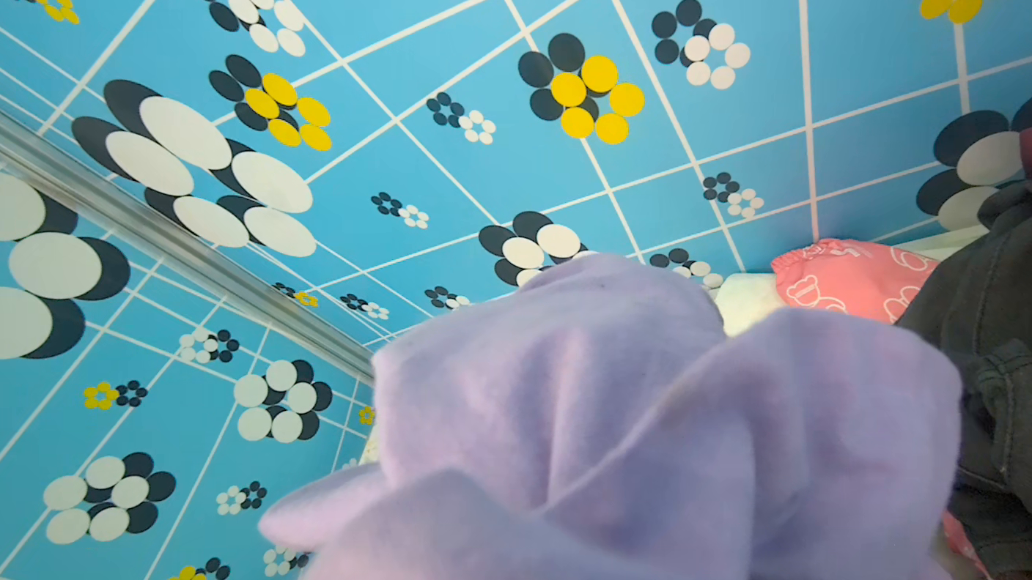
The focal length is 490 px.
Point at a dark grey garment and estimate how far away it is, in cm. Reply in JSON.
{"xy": [1008, 354], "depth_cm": 26.6}
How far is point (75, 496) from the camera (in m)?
0.58
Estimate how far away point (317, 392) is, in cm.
84.7
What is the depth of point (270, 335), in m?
0.80
